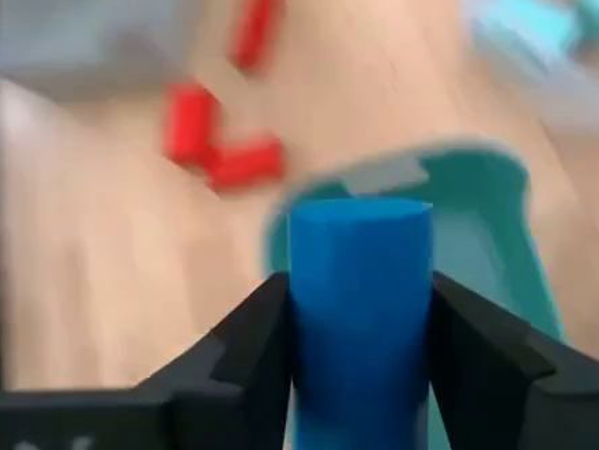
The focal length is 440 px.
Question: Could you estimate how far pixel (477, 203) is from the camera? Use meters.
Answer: 0.270 meters

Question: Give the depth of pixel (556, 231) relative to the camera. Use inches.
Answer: 10.1 inches

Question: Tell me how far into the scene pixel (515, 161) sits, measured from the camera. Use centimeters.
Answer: 21.3 centimeters

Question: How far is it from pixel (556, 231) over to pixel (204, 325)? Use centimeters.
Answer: 24.4 centimeters

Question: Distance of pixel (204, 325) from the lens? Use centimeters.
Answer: 32.2 centimeters

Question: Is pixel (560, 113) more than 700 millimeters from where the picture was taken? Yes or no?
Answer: no

